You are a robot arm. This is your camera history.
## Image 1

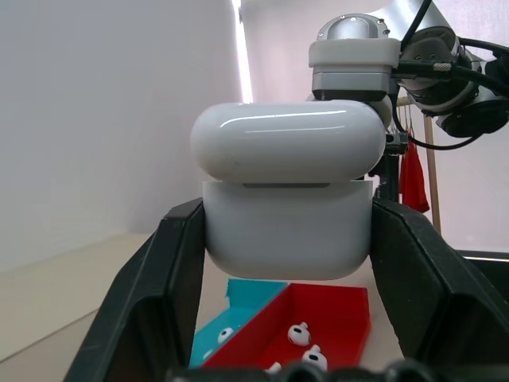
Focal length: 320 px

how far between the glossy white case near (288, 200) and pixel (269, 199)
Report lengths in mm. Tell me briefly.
Roughly 5 mm in a straight line.

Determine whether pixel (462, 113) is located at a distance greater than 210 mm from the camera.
yes

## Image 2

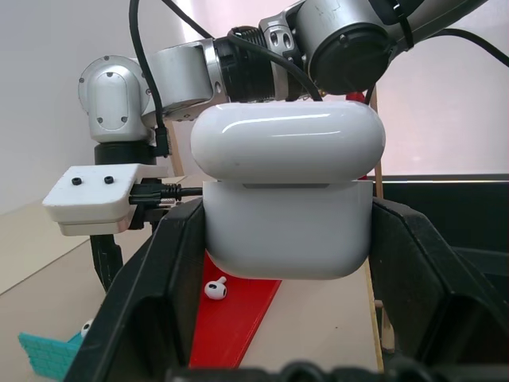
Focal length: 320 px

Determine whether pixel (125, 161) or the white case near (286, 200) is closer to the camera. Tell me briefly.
The white case near (286, 200), I think.

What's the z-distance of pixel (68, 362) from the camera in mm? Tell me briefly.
Roughly 204 mm from the viewpoint.

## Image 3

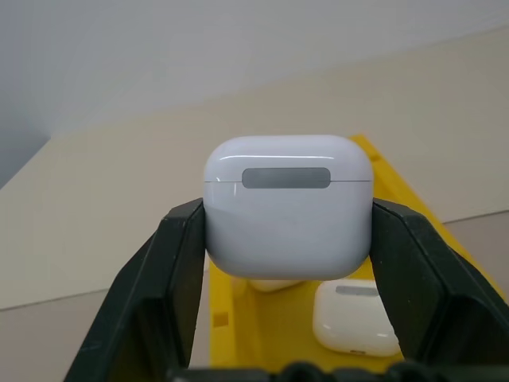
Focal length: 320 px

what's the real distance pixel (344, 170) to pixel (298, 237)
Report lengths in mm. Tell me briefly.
Around 22 mm, point to point.

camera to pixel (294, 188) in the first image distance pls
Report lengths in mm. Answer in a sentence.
Pixel (294, 188) in the first image sits about 88 mm away.

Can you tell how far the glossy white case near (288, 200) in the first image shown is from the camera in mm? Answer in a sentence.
That's 88 mm.

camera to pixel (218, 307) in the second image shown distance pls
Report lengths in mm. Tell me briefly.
About 251 mm from the camera.

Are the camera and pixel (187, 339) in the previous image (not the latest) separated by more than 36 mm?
yes

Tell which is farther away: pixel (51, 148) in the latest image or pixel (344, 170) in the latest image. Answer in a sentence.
Pixel (51, 148) in the latest image is further.

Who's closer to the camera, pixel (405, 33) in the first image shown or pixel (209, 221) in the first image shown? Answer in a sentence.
It looks like pixel (209, 221) in the first image shown is nearer.

